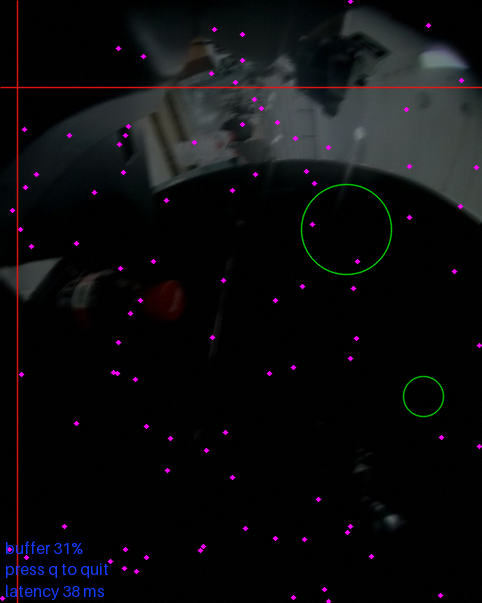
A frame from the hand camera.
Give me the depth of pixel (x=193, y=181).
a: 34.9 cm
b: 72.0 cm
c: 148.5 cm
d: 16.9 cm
d: 16.9 cm
